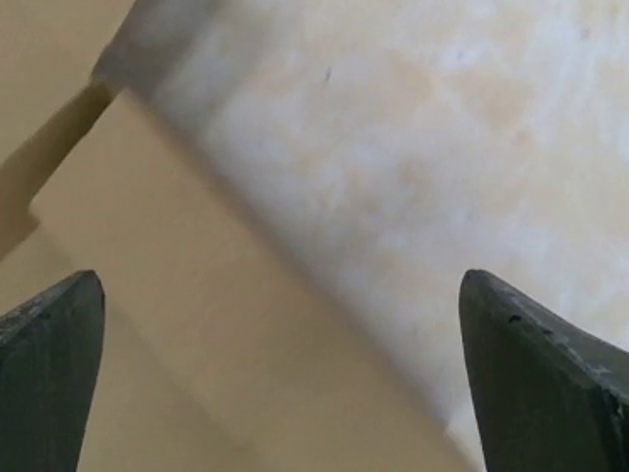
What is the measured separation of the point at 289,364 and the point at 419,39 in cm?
14.9

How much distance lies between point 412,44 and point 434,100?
0.025 meters

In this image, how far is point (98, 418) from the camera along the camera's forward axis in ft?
1.003

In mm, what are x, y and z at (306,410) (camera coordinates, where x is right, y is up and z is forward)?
(-3, -59, 252)

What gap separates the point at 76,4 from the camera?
248mm

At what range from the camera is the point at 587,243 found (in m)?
0.309

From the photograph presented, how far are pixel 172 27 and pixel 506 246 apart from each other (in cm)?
16.9

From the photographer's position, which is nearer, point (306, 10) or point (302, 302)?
point (302, 302)

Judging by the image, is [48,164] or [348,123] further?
[348,123]

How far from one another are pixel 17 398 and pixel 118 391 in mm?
212

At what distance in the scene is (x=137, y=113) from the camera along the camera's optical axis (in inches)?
9.46

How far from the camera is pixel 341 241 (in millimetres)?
307

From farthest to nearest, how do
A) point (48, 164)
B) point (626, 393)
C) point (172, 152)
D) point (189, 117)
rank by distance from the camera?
point (189, 117)
point (48, 164)
point (172, 152)
point (626, 393)

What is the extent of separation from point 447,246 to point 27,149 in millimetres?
169

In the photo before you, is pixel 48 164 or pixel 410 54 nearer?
pixel 48 164

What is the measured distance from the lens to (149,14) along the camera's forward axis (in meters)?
0.304

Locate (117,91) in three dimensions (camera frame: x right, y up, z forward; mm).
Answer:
(-70, 51, 253)

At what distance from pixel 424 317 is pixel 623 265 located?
0.087 meters

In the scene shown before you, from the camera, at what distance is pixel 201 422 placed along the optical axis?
30.7cm

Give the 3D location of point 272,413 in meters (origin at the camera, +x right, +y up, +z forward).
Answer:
(-0.015, -0.061, 0.255)

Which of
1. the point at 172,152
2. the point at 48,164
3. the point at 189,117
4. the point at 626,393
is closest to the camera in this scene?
the point at 626,393

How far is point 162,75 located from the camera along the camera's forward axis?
0.304m

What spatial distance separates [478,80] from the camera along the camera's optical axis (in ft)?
1.007
